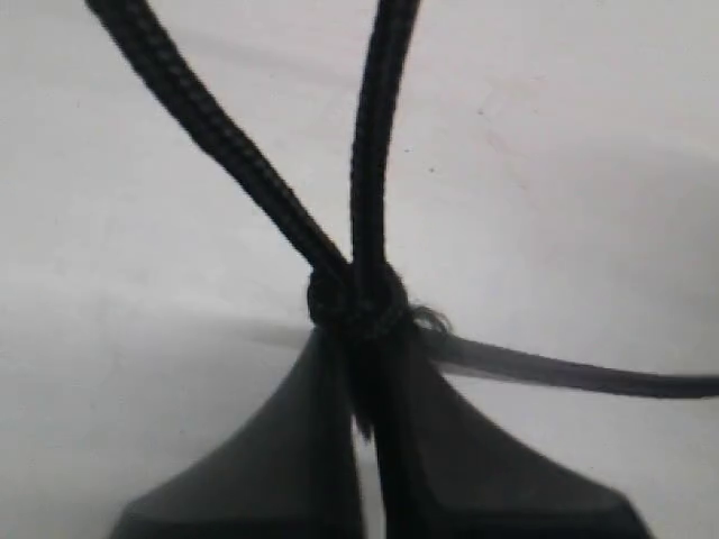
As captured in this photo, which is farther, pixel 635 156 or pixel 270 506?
pixel 635 156

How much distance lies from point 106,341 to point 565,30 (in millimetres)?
221

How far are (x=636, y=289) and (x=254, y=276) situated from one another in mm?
148

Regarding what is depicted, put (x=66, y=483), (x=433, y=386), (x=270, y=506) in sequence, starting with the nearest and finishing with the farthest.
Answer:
(x=270, y=506) → (x=433, y=386) → (x=66, y=483)

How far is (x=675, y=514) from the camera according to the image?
0.662ft

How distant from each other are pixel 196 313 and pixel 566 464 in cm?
14.1

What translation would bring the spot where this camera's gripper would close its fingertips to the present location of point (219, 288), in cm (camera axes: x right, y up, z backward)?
(-4.9, 1.7, -7.2)

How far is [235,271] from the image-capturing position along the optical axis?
194 millimetres

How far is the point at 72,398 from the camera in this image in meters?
0.177

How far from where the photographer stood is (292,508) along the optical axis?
5.4 centimetres

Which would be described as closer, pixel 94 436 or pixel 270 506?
pixel 270 506

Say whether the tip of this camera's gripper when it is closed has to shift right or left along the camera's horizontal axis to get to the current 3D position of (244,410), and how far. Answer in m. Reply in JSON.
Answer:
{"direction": "left", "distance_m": 0.039}

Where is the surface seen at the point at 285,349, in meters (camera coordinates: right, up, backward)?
(-0.025, -0.036, -0.192)

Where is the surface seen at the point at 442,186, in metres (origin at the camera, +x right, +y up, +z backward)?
(0.033, 0.022, -0.215)

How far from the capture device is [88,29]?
0.201 m

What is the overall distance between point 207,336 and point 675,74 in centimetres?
22.8

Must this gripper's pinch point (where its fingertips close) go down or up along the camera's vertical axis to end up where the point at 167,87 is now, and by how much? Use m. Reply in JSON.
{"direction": "up", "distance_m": 0.056}

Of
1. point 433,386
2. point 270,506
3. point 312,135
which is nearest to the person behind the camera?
point 270,506

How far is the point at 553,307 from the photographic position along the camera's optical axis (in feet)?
0.695

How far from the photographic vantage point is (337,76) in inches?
8.53

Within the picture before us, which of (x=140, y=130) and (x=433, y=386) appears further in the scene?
(x=140, y=130)

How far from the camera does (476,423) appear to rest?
0.076m

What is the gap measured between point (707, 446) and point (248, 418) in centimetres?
17.0

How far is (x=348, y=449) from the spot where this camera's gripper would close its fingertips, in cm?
4.9

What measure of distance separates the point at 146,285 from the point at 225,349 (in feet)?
0.112

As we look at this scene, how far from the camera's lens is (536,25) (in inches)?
9.44

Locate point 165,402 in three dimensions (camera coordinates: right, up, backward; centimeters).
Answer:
(-6.3, -5.2, -18.2)
